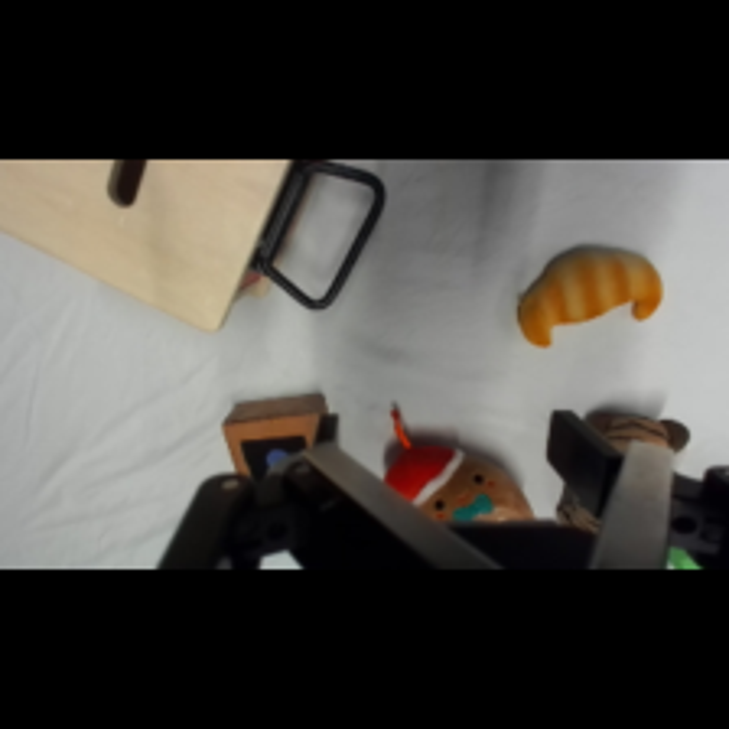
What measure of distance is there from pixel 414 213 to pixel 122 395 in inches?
12.88

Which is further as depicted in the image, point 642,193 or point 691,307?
point 691,307

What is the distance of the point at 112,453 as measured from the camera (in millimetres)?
414

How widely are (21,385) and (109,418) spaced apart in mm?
90

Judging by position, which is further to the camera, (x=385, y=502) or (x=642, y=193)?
(x=642, y=193)

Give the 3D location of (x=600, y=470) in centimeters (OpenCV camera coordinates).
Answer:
(6.9, 3.0, 11.5)

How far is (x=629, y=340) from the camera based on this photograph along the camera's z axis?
1.117 feet

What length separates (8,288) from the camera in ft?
1.176

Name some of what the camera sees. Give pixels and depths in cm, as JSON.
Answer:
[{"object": "croissant", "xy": [590, 294], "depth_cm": 31.0}]

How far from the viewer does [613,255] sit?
0.309 metres

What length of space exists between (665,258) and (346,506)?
35.5 centimetres

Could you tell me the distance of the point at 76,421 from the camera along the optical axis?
15.86 inches

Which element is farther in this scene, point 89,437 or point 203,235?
point 89,437

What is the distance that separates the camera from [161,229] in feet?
0.739

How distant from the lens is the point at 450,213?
0.315 meters

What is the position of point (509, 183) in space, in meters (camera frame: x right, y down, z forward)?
(0.111, -0.144, 0.305)

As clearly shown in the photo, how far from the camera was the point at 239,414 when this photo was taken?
1.177 ft

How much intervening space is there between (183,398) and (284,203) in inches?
8.81
